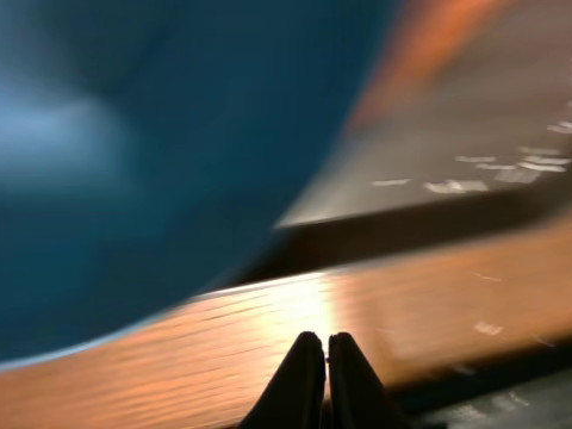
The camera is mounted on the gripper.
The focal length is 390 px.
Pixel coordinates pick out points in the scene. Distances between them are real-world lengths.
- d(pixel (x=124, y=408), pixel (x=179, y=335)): 5.2 cm
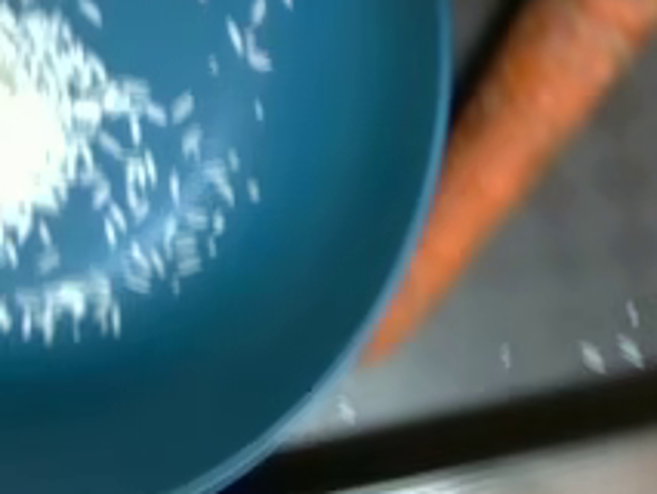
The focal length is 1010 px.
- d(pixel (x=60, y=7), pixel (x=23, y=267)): 6.2 cm
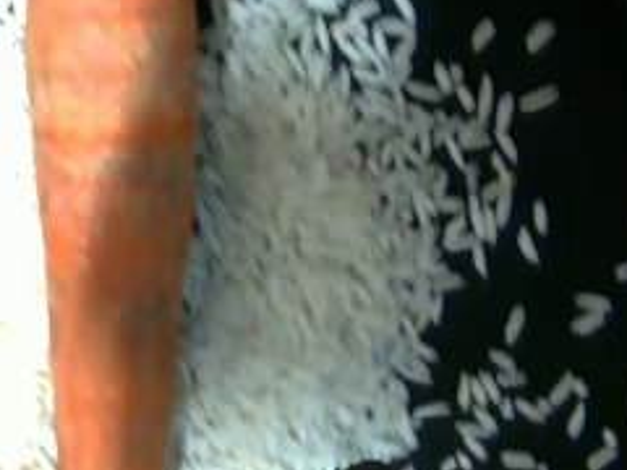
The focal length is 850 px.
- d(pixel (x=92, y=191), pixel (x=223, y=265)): 3.7 cm
